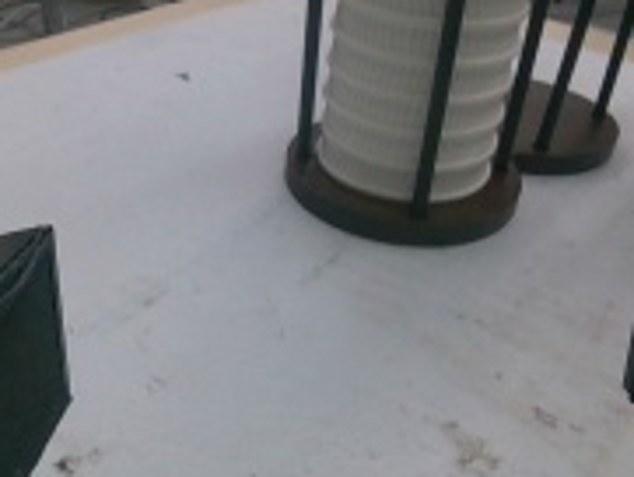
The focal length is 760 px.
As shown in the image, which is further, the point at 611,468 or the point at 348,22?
the point at 348,22

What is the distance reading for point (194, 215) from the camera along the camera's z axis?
12.63 inches

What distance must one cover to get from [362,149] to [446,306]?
7.5cm

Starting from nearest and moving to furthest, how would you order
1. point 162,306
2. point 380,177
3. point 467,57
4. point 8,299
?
point 8,299, point 162,306, point 467,57, point 380,177

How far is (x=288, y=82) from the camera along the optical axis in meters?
0.46

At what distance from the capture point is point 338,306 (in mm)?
279

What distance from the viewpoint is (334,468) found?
21.6cm

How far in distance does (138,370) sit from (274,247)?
0.284ft

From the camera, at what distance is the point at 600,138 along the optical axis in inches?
15.79

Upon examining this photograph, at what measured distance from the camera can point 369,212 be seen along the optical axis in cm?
31.4

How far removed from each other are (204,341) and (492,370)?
0.10 m

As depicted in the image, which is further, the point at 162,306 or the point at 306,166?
the point at 306,166

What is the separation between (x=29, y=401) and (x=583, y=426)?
0.646 feet

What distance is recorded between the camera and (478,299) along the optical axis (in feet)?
0.96

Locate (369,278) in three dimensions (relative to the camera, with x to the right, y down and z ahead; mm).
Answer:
(20, 16, 295)

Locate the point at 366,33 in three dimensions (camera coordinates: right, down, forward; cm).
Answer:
(1.8, -7.8, 29.5)

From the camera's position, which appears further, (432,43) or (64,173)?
(64,173)

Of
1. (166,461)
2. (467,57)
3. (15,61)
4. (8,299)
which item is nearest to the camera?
(8,299)

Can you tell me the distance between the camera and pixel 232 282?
28.5 cm

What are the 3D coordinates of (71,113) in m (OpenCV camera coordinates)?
(-0.128, -0.064, 0.391)

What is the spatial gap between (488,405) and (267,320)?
0.08m

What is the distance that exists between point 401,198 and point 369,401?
10.6cm

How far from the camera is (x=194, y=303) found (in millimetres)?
272
